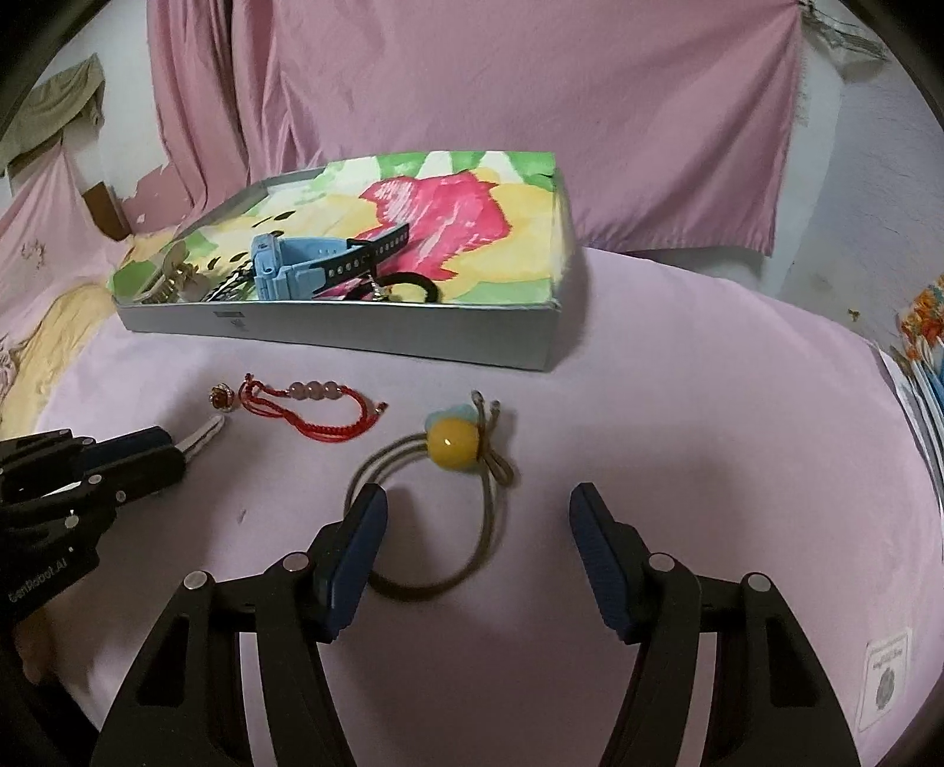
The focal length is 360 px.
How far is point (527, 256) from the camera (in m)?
0.22
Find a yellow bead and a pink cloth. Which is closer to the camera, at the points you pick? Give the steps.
Yellow bead: at (450, 441), depth ≈ 11.5 cm
Pink cloth: at (732, 424), depth ≈ 14.3 cm
Compare the depths: 11.5 < 14.3
Closer to the camera: yellow bead
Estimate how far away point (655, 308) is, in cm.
19.6
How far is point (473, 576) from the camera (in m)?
0.11
